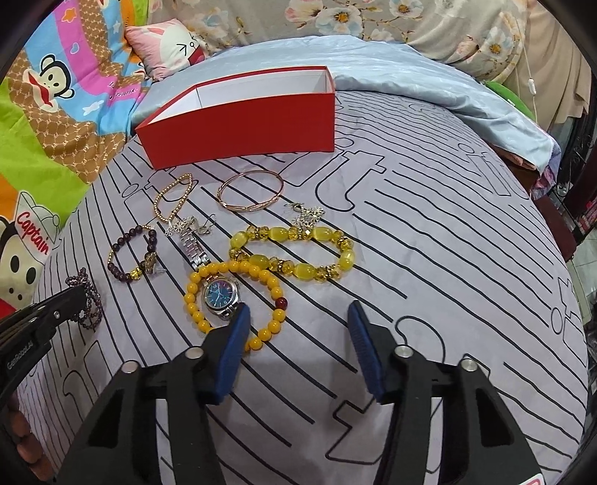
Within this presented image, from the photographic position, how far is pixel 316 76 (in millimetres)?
294

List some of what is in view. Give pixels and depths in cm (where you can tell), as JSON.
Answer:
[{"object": "silver watch", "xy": [220, 294], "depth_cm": 13.9}, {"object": "orange bead bracelet", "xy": [194, 298]}, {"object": "yellow stone bracelet", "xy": [294, 270]}]

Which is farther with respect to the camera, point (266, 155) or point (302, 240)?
point (266, 155)

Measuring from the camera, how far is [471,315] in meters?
0.120

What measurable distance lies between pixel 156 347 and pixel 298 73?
39.9cm

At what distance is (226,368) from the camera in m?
0.075

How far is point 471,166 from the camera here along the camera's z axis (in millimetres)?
206

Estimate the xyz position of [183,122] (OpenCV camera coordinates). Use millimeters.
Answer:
(-123, -135, 194)

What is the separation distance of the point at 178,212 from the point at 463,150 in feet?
1.135

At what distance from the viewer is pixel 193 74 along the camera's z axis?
50.9 cm

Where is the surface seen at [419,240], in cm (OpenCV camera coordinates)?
(9.0, -0.8, 15.7)

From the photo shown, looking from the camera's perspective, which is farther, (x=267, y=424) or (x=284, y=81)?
(x=284, y=81)

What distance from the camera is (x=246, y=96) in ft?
1.059

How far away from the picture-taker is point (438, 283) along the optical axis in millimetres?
137

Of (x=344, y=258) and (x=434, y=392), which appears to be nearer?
(x=434, y=392)

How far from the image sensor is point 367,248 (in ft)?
0.518

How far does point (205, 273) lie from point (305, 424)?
0.370 feet

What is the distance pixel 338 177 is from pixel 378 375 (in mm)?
175
